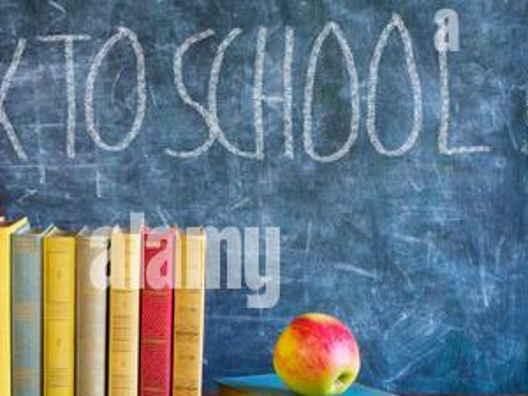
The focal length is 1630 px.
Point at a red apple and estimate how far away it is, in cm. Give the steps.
Pixel: (317, 356)
Edges: (280, 335), (354, 379)
Span in the image = √((354 − 280)² + (379 − 335)²) = 86 px
Real span ≈ 7.4 cm
Distance from the camera = focal length × real span / span in the image = 1630 × 7.4 / 86 = 140.3 cm
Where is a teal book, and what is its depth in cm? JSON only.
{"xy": [27, 340], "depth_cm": 137.2}
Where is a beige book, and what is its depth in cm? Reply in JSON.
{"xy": [189, 340], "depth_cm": 137.4}
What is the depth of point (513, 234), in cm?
160.8
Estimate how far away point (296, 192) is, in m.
1.60
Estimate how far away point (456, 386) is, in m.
1.64
